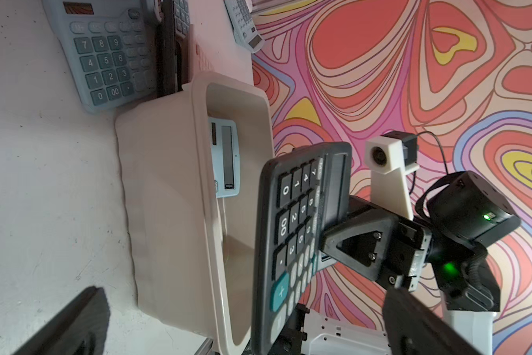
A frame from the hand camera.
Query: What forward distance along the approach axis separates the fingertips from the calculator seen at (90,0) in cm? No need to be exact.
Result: approximately 26 centimetres
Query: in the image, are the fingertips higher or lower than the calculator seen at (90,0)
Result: lower
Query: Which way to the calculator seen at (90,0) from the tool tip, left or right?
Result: left
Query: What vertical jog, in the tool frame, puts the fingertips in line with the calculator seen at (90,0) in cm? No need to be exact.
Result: up by 10 centimetres
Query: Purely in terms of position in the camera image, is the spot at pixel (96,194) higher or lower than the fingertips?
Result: higher
